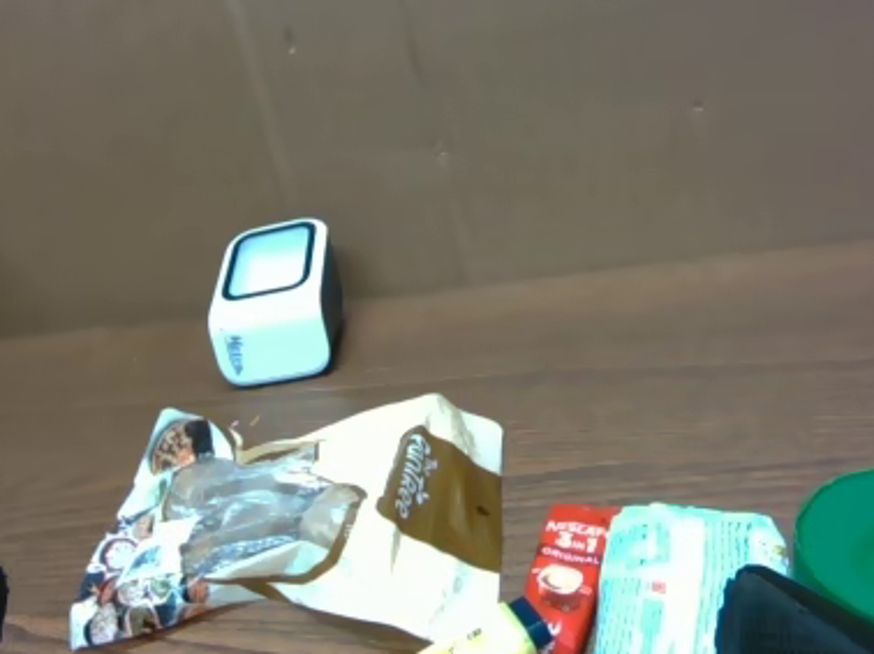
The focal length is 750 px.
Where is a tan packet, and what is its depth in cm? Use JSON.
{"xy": [341, 521], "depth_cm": 34.9}
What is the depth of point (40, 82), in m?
0.701
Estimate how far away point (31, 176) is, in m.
0.763
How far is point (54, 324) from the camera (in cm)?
86.2
